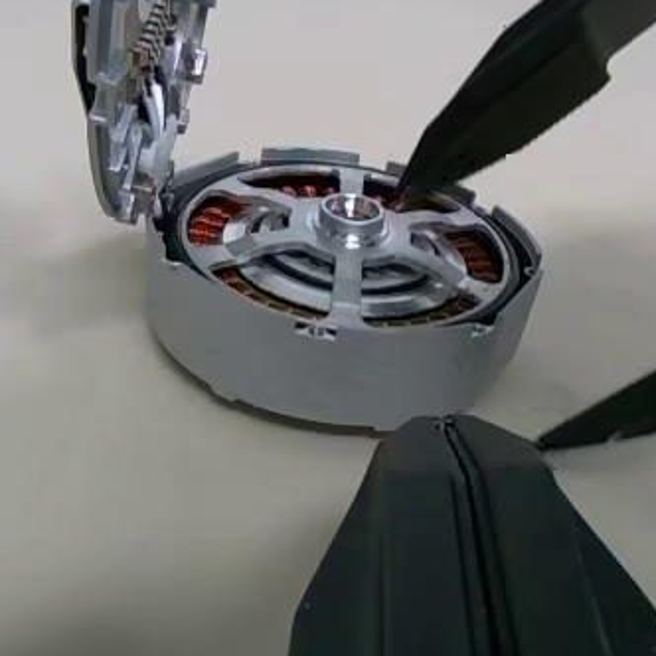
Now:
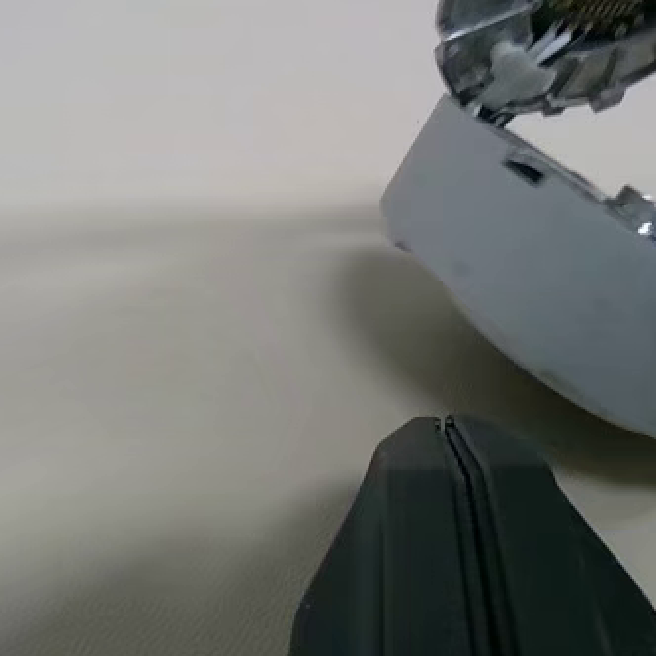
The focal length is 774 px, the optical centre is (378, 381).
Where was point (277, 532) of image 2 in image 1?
[288, 580]
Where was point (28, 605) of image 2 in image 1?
out of view
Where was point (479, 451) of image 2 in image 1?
on the gripper
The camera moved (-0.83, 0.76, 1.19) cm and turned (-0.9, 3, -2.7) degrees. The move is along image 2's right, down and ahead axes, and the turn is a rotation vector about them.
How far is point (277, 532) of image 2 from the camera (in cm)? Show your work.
Same point in image 1: (288, 580)
Lens distortion: small
With the camera's turn undone = (288, 580) rotated by (0.9, -3, 2.7) degrees = (238, 563)
Disparity in x = 238 - 277 = -39 px
Pixels from centre = 238 - 378 = -140 px
Depth = (focal length * move right - pixels from centre * move ahead) / disparity = (774 * (-0.83) - (-140) * 1.19) / (-39) = (-642.42 - (-166.6)) / (-39) = -475.82 / (-39) = 12.2 cm
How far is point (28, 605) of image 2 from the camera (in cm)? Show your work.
Same point in image 1: out of view, so can't triangulate
Depth by eye ≈ 10.1 cm
